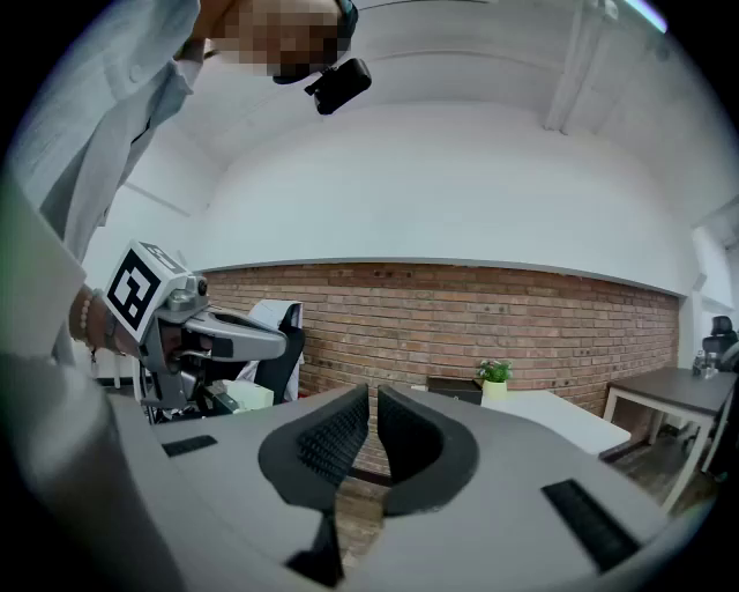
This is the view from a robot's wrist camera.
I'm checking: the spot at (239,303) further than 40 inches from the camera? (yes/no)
yes
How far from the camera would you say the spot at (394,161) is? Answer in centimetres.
102.7
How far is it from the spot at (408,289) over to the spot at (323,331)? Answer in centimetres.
61.3
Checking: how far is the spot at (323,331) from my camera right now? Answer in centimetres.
113.1
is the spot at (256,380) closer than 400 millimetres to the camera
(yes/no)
no
